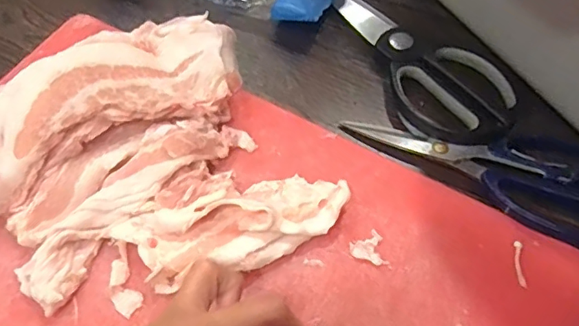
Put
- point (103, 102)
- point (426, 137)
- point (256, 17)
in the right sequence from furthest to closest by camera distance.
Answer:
point (256, 17), point (426, 137), point (103, 102)

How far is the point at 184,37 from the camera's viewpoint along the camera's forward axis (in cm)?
36.0

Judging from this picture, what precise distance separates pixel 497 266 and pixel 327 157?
5.02 inches

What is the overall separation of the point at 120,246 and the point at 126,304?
0.038 metres

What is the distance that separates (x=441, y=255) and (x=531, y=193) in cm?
7.8

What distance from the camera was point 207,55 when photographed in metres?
0.356

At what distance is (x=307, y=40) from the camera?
0.438 metres

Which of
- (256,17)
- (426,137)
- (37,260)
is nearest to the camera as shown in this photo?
(37,260)

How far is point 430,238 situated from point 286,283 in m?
0.096

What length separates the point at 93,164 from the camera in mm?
335

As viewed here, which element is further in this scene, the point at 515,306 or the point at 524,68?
the point at 524,68

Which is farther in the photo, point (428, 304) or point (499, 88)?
point (499, 88)

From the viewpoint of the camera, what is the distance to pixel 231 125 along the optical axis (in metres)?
0.374

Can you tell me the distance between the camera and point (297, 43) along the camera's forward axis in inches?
17.23

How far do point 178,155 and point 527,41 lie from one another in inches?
10.01

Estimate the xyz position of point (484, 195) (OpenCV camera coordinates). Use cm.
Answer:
(13.0, 2.2, 35.4)

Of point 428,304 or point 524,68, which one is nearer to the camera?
point 428,304

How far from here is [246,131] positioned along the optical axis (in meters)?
0.372

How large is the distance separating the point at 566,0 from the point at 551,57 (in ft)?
0.141

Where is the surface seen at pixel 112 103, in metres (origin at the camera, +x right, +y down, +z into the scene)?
(-0.116, -0.039, 0.335)

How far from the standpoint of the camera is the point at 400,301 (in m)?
0.311

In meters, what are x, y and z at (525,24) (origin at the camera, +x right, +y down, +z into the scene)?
(0.162, -0.095, 0.369)

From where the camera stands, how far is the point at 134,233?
31.6cm
